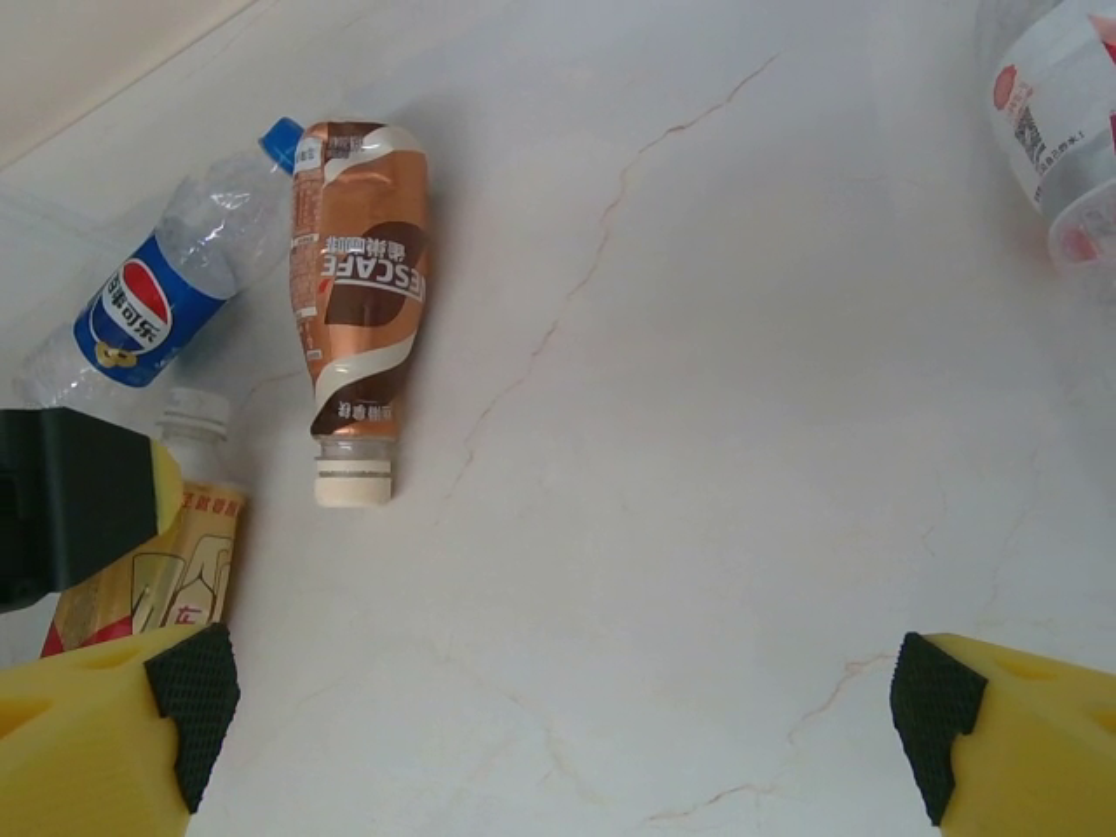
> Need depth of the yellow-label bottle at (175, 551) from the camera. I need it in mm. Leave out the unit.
302
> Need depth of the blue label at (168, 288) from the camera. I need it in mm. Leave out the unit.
356
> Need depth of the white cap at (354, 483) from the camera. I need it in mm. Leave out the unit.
285
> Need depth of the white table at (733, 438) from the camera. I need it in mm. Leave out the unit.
238
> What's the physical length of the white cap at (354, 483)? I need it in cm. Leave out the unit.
3.1
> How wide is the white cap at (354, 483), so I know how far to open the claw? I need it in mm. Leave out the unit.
19
